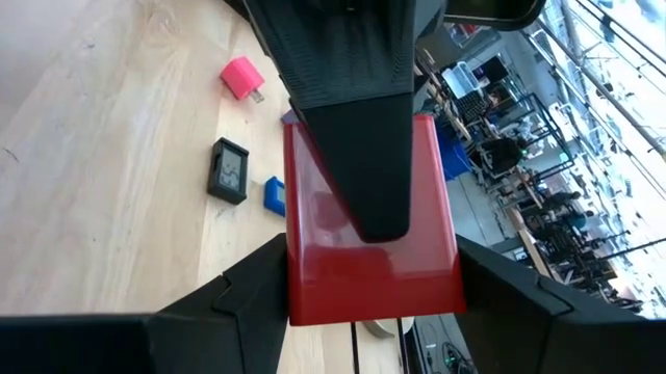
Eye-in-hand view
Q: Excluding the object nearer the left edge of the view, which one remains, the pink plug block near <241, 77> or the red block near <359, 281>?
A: The red block
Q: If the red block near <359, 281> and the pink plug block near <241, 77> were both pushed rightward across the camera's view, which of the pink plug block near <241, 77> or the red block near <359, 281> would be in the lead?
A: The red block
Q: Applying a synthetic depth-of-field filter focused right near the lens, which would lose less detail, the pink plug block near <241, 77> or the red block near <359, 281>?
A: The red block
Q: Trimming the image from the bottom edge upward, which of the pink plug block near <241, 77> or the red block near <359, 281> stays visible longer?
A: The pink plug block
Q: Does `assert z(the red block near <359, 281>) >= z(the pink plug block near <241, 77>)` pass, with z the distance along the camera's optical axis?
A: No
